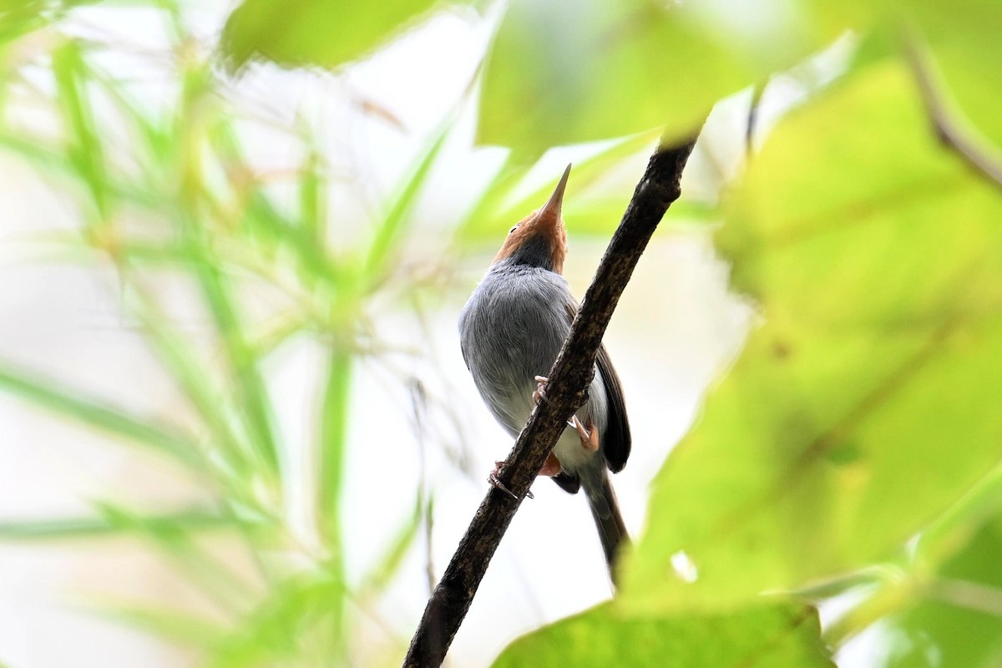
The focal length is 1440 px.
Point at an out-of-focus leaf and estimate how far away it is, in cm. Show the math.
Pixel: (334, 473)
Endpoints: (334, 632), (342, 335)
Size in the image = sqrt((342 - 334)^2 + (632 - 335)^2) = 297 px
Actual size: about 8.2 cm
Distance from the camera = focal length * actual size / size in the image = 1440 * 8.2 / 297 = 39.8 cm
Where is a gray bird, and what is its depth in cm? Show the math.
Pixel: (528, 351)
Endpoints: (507, 237), (612, 574)
Size in the image = sqrt((612 - 507)^2 + (574 - 237)^2) = 353 px
Actual size: about 9.8 cm
Distance from the camera = focal length * actual size / size in the image = 1440 * 9.8 / 353 = 40.0 cm
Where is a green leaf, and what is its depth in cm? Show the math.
Pixel: (80, 121)
Endpoints: (64, 45), (102, 217)
Size in the image = sqrt((102 - 64)^2 + (217 - 45)^2) = 176 px
Actual size: about 4.6 cm
Distance from the camera = focal length * actual size / size in the image = 1440 * 4.6 / 176 = 37.6 cm
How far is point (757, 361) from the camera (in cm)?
19.1
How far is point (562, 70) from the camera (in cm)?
17.2
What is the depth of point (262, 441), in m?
0.41
